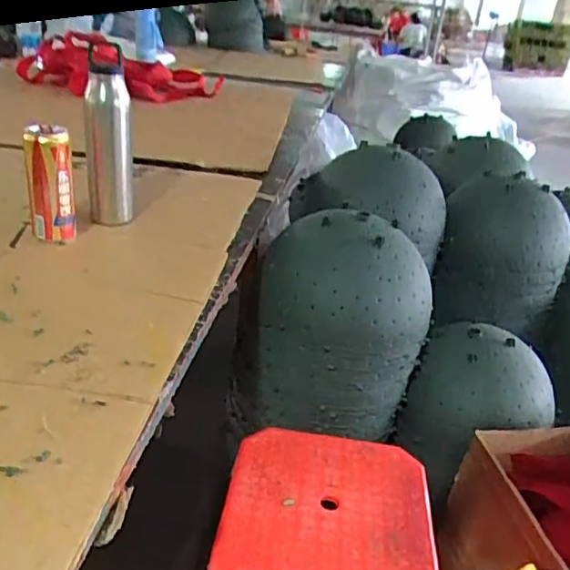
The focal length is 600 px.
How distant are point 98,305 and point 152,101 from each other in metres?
1.720

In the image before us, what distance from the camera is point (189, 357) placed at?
2.035 feet

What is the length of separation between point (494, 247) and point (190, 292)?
0.755 meters

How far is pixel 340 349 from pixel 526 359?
38.6 centimetres

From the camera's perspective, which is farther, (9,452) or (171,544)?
(171,544)

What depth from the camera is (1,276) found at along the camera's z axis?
2.395 feet

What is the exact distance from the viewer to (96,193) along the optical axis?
3.053 feet

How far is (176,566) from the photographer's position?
1139mm

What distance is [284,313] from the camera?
95.2 cm

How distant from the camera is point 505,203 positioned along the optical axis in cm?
123.7

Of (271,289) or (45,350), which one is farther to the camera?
(271,289)

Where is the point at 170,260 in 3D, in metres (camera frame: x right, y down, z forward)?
(-0.153, -0.032, 0.795)

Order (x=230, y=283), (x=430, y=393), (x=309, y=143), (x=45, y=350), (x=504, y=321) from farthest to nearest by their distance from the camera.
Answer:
(x=309, y=143) > (x=504, y=321) > (x=430, y=393) > (x=230, y=283) > (x=45, y=350)

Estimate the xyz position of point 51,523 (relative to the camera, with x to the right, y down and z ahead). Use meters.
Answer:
(-0.159, 0.162, 0.405)

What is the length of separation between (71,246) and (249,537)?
0.457m

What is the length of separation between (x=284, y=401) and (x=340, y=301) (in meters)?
0.222

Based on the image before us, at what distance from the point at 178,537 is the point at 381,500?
0.535 m

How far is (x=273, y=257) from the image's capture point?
1.030 metres

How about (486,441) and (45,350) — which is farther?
(486,441)

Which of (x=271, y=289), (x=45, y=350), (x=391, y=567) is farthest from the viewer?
(x=271, y=289)

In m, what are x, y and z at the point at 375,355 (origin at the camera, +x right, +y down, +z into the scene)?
(0.144, 0.113, 0.949)

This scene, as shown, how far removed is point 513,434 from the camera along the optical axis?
100.4cm

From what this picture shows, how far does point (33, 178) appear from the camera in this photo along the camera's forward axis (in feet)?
2.645
